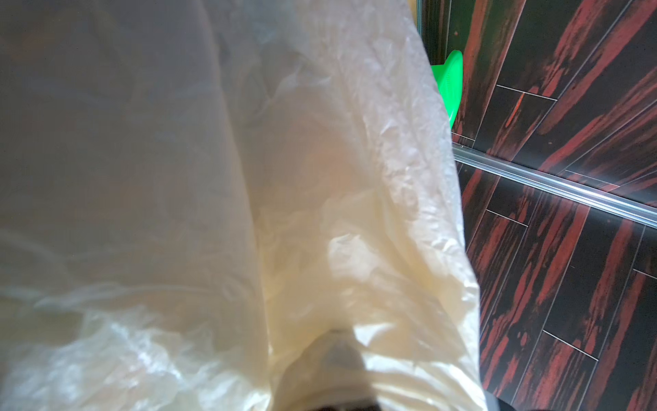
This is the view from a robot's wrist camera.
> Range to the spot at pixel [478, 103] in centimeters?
Estimated at 53.7cm.
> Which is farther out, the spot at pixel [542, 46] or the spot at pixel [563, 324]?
That would be the spot at pixel [563, 324].
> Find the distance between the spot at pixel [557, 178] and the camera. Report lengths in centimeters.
62.1cm.
